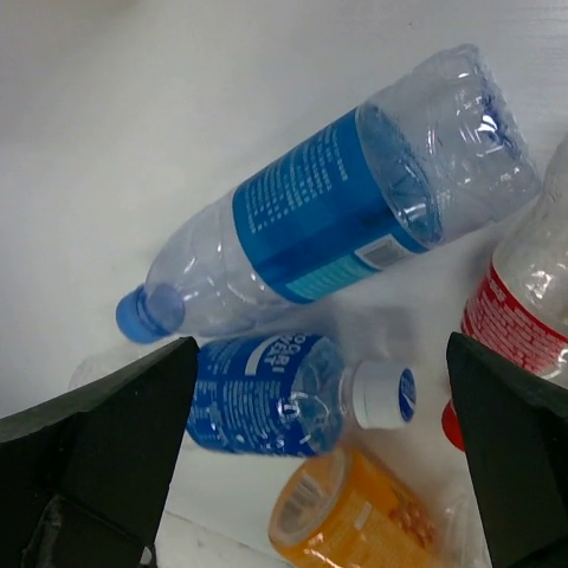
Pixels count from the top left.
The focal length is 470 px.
Query: Sweeping your gaze down the frame from its upper edge, which would you notice first, the orange bottle at column 344, row 514 or the blue-labelled bottle at column 273, row 395?
Result: the blue-labelled bottle
Query: Rotating the picture 90 degrees counterclockwise, which would sit farther right, the blue-labelled bottle at column 273, row 395 or the orange bottle at column 344, row 514?
Result: the orange bottle
